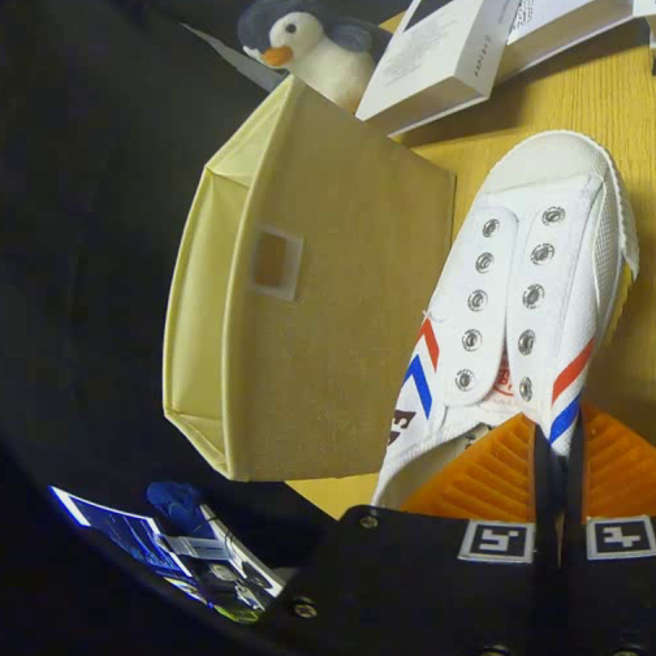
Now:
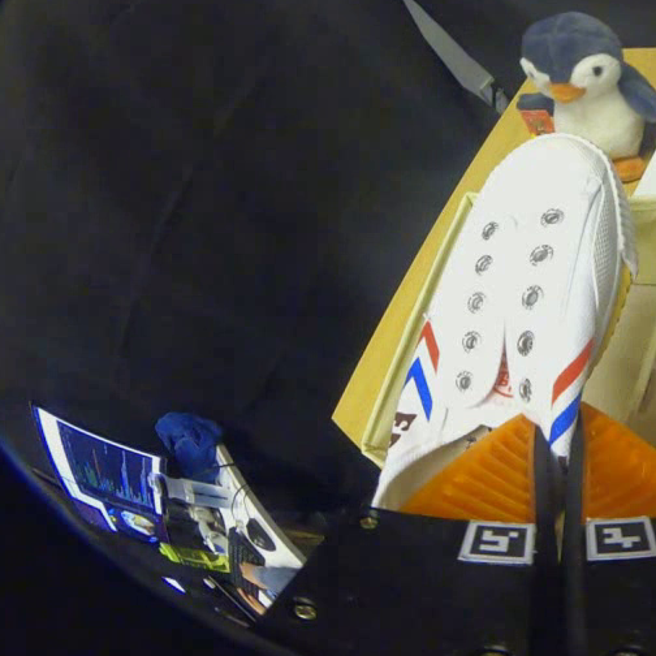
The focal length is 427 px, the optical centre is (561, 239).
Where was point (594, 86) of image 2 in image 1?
[294, 42]
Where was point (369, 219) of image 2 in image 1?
hidden
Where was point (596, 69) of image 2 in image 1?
[289, 27]
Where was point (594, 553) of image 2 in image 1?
on the gripper
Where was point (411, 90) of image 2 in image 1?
hidden
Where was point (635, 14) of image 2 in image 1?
out of view
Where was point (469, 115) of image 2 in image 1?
hidden
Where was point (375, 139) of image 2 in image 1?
hidden
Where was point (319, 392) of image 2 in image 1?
hidden
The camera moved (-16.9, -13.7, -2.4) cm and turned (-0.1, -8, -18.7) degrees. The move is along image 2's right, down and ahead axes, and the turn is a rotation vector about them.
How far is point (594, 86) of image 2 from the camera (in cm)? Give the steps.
In image 1: (294, 42)
Lens distortion: too large to triangulate
Estimated depth ≈ 38.8 cm
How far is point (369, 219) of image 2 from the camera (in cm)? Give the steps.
In image 1: hidden, so can't triangulate
Estimated depth ≈ 96.1 cm
